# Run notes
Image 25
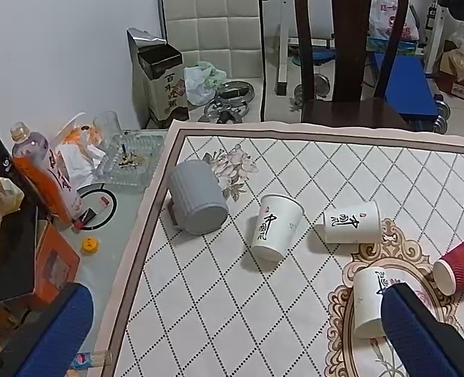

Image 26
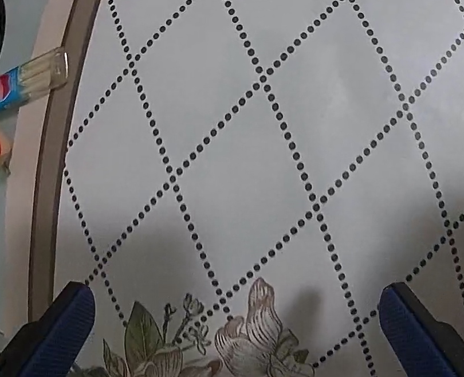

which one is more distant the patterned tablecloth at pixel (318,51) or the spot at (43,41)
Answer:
spot at (43,41)
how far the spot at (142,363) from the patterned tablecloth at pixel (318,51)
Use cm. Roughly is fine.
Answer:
19
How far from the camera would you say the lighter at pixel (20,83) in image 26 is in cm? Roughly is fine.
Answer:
17
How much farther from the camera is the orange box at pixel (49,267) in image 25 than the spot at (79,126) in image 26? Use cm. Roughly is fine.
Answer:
31
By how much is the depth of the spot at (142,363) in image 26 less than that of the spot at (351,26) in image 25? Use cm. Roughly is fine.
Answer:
94
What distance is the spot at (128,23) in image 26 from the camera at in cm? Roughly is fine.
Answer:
17
